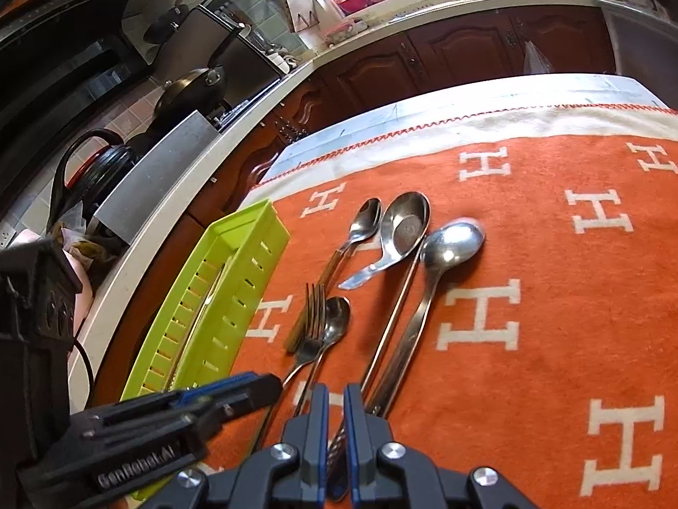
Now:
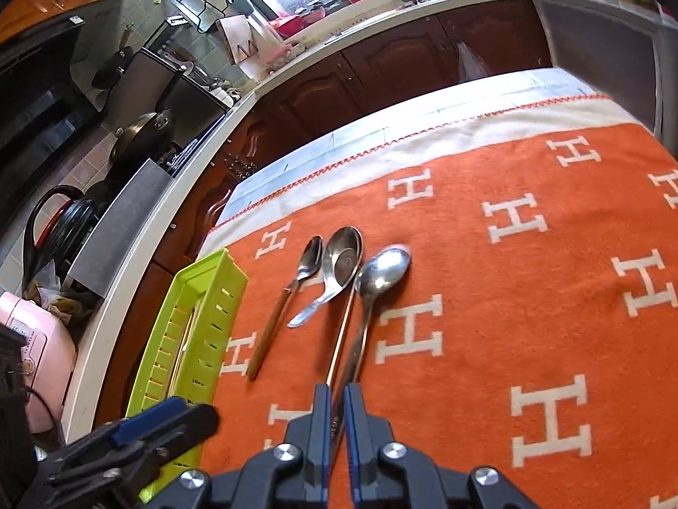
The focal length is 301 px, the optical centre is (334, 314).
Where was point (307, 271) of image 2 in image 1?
[362, 234]
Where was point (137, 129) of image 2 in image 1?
[186, 82]
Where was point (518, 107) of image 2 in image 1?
[596, 105]
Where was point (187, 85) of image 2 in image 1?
[242, 45]
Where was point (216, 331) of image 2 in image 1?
[248, 287]
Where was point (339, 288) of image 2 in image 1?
[398, 256]
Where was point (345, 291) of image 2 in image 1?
[406, 260]
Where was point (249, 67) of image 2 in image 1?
[308, 37]
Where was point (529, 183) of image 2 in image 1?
[612, 179]
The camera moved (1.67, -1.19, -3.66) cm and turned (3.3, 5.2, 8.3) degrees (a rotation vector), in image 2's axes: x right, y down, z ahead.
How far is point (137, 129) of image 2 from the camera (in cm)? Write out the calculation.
Match in image 1: (186, 82)
Lens distortion: too large to triangulate
Depth by eye ~ 60.1 cm
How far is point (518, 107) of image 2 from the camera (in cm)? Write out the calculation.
Match in image 1: (596, 105)
Lens distortion: too large to triangulate
Depth by eye ~ 23.9 cm
